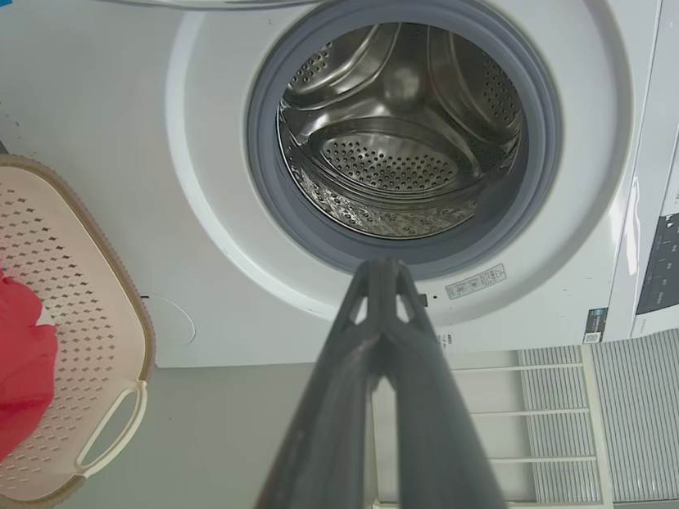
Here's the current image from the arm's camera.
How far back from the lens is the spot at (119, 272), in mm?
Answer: 512
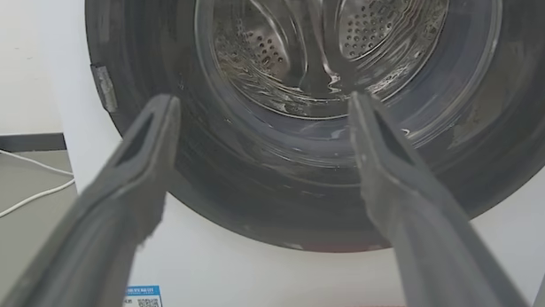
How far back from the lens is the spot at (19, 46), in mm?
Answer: 1032
